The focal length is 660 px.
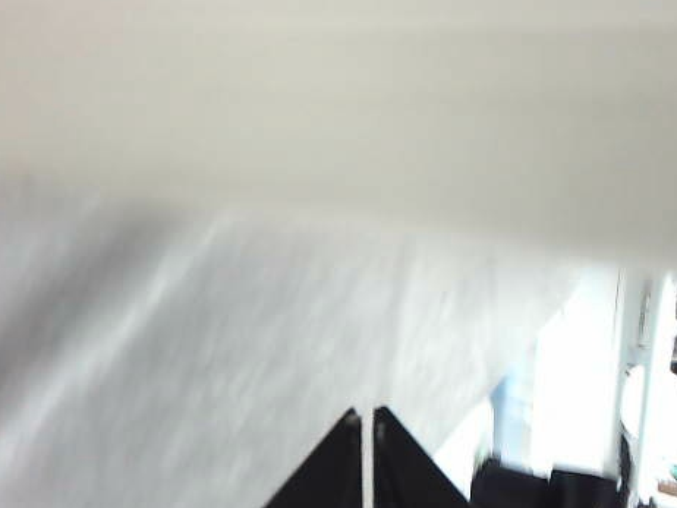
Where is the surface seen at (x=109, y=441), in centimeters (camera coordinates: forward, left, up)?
(24.3, 8.2, -6.8)

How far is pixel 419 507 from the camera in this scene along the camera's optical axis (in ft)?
0.28

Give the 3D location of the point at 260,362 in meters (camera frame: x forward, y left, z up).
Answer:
(0.314, 0.037, -0.051)

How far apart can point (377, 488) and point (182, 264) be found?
0.18 m

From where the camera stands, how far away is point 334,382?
1.235ft

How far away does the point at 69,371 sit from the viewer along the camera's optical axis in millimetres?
225

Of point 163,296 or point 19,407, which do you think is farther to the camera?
point 163,296

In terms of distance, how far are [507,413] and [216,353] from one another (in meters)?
0.47

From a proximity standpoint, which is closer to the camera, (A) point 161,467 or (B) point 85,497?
(B) point 85,497

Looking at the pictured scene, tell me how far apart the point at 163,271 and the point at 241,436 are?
0.10m

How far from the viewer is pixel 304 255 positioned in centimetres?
33.3

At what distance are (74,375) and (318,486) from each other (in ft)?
0.53

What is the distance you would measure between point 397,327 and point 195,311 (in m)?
0.19

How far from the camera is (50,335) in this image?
21.7 cm

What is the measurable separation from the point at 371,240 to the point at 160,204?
164 millimetres

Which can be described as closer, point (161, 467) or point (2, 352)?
point (2, 352)

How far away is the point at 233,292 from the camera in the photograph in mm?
290

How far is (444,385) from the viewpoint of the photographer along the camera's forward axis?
52.1cm

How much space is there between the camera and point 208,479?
0.962 feet

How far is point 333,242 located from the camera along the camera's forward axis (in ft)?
1.16

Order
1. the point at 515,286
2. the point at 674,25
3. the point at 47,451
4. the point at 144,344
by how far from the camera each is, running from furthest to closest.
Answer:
the point at 515,286 → the point at 144,344 → the point at 47,451 → the point at 674,25

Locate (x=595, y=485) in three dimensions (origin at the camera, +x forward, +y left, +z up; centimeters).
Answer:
(55.8, -22.0, -19.8)

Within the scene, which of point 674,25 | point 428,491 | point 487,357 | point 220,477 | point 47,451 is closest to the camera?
point 428,491
